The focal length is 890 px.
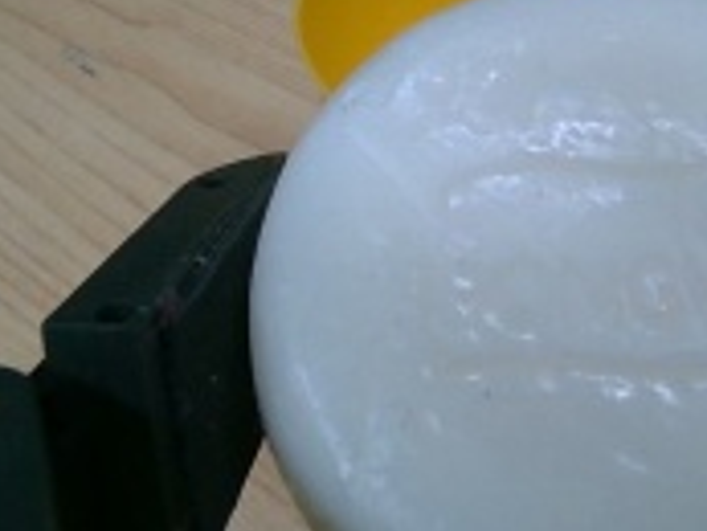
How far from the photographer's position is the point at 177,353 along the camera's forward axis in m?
0.073

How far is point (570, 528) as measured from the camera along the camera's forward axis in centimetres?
6.3

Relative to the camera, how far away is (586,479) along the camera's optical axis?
6.3 cm

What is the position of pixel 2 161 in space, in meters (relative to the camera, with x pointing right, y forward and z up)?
(-0.092, 0.260, 0.029)

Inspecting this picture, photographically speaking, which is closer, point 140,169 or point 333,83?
point 333,83

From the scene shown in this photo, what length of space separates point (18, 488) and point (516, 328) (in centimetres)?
3.5

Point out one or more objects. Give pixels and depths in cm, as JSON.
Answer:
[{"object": "round white soap", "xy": [631, 320], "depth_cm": 6.6}]

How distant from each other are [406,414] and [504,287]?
0.47 inches

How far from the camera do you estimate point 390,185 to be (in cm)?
7.4

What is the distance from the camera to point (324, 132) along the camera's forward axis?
7.9 cm

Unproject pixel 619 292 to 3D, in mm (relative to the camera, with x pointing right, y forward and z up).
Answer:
(20, 66, -2)

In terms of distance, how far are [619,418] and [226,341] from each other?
3.5 cm

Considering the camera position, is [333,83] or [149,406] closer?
[149,406]

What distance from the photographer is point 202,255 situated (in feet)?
0.262

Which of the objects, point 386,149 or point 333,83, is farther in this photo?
point 333,83

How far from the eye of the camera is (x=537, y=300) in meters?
0.068

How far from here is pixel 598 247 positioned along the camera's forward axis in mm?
68

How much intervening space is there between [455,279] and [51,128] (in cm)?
21.5
